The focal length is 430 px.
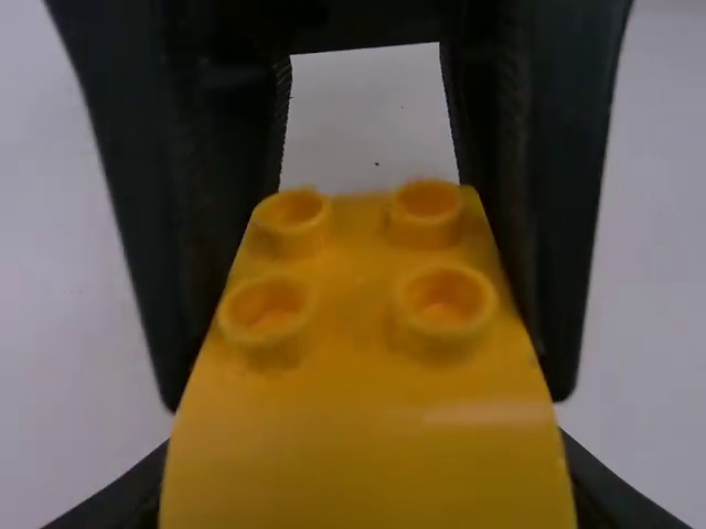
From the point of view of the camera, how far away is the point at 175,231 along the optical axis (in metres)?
0.06

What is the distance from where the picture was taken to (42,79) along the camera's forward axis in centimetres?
19.9

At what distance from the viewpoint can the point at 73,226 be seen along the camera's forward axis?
0.467 ft

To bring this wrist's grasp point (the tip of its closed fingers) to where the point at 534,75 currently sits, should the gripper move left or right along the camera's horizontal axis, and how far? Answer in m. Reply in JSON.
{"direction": "right", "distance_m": 0.017}

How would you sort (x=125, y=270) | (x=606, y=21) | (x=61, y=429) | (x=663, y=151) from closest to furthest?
(x=606, y=21), (x=61, y=429), (x=125, y=270), (x=663, y=151)

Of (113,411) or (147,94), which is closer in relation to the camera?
(147,94)

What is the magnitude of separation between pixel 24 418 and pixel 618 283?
164 millimetres

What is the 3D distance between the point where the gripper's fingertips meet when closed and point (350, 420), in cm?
5.5

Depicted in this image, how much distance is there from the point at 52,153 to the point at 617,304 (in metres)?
0.21

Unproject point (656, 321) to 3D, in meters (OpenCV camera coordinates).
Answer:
(0.083, 0.015, 0.120)

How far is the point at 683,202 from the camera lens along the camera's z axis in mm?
149

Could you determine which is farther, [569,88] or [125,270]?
[125,270]

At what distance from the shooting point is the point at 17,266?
132mm

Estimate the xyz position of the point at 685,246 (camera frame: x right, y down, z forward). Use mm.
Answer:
(104, -7, 137)

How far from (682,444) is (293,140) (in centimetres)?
15.5

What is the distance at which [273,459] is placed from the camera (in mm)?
43

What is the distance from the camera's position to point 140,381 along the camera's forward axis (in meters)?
0.11

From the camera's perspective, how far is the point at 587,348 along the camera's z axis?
11.5 cm

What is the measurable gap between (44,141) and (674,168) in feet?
0.80

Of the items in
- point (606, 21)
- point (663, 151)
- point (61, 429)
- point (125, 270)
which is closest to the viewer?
point (606, 21)

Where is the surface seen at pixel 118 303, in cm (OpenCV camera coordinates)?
(-7.1, 1.0, 12.4)

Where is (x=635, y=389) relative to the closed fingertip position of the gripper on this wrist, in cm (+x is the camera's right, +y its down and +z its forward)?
(6.9, -0.4, 1.3)

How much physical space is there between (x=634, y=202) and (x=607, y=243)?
0.03 meters

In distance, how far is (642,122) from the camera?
0.584 ft

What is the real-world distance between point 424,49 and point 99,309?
0.616ft

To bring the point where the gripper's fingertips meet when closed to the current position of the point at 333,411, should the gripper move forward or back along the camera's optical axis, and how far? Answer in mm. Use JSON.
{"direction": "back", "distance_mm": 50}

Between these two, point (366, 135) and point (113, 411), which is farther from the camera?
point (366, 135)
